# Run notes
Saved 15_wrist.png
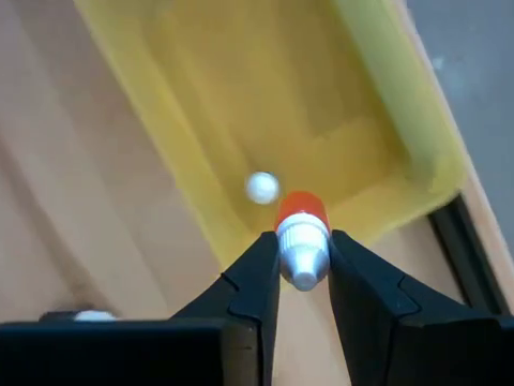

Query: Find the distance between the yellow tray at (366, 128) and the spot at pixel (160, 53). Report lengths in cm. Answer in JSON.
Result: {"result_cm": 14.0}
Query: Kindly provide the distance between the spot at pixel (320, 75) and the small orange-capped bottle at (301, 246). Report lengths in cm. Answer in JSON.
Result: {"result_cm": 16.1}
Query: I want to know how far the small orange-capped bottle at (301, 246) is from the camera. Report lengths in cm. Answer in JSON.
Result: {"result_cm": 9.4}
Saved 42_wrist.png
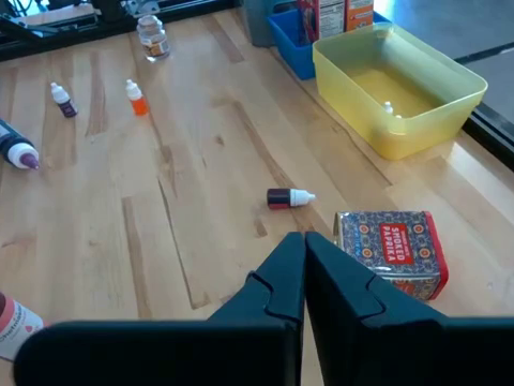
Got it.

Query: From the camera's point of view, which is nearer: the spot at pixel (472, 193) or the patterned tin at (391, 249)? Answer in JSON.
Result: {"result": "patterned tin at (391, 249)"}
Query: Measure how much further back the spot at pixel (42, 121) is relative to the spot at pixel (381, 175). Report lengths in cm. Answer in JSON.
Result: {"result_cm": 12.4}
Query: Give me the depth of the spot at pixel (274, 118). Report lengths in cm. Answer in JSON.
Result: {"result_cm": 45.6}
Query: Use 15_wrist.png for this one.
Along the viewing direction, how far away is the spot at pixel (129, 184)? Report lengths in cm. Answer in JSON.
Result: {"result_cm": 23.3}
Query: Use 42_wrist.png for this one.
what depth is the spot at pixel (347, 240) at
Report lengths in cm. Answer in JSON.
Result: {"result_cm": 27.9}
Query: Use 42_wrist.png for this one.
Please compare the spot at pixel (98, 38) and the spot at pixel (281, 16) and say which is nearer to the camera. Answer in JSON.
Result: {"result": "spot at pixel (281, 16)"}
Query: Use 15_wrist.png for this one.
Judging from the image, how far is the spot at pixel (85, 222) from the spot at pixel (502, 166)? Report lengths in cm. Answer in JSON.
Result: {"result_cm": 91.0}
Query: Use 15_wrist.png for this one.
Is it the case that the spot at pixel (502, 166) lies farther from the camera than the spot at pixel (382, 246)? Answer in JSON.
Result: {"result": true}
